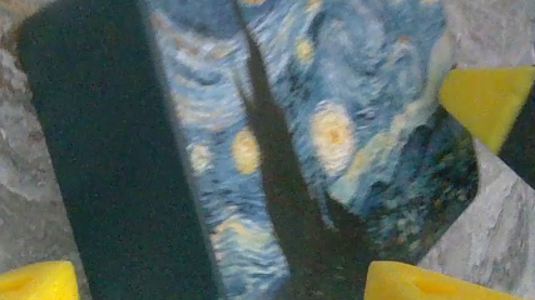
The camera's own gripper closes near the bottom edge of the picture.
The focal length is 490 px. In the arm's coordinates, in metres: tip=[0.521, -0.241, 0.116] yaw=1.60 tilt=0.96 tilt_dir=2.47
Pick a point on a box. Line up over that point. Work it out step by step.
Box: at (308, 129)
Where the gripper would land: (28, 260)
Gap right in the picture ≈ 0.052 m
Gap up in the picture ≈ 0.039 m
Picture right, in the arm's axes = (cos(yaw), sin(yaw)) = (cos(1.60), sin(1.60)) = (-0.029, 1.000)
Picture up, in the arm's axes = (-sin(yaw), cos(yaw)) = (-1.000, -0.029)
Move = gap right × picture right + gap up × picture up = 0.052 × (-0.029, 1.000) + 0.039 × (-1.000, -0.029) = (-0.041, 0.051) m
New position = tip + move = (0.521, -0.241) + (-0.041, 0.051) = (0.480, -0.190) m
Length of the move = √((-0.041)² + 0.051²) = 0.065 m
Lined up before the move (within 0.02 m)? 0.065 ≥ 0.02, so no
